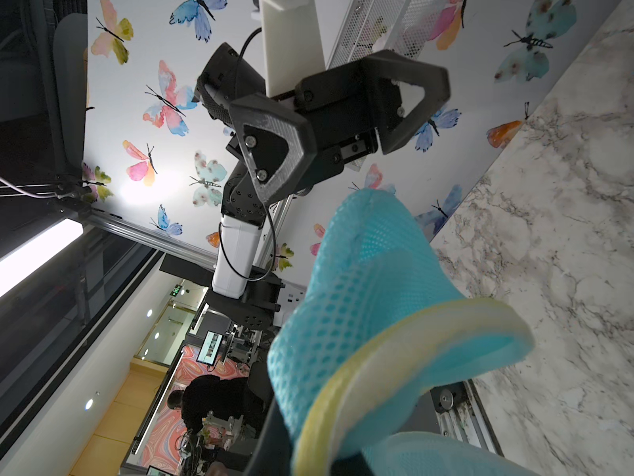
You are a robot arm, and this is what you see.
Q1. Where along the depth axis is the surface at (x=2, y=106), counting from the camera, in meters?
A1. 1.606 m.

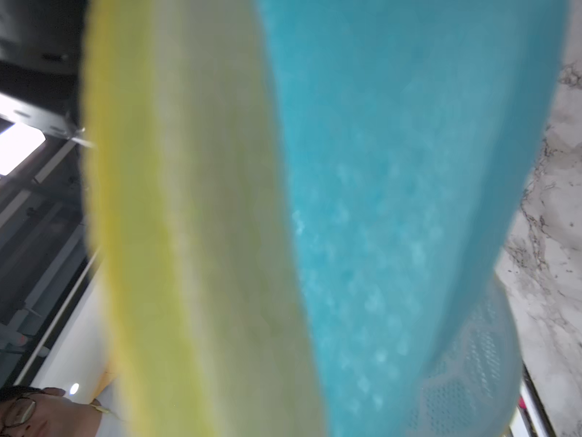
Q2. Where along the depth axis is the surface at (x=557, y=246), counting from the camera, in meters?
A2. 0.309 m.

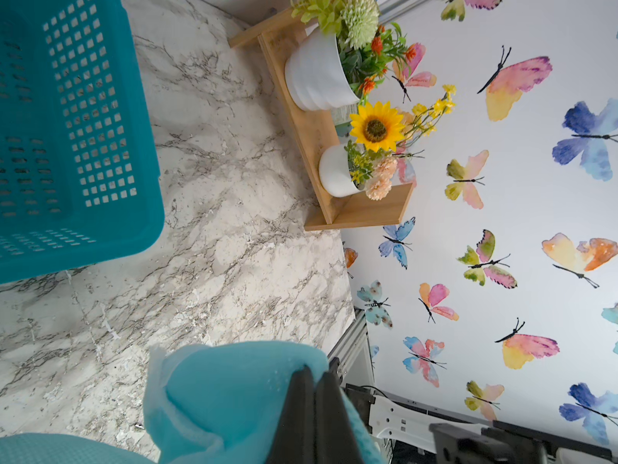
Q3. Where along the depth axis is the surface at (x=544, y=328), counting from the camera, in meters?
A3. 0.592 m.

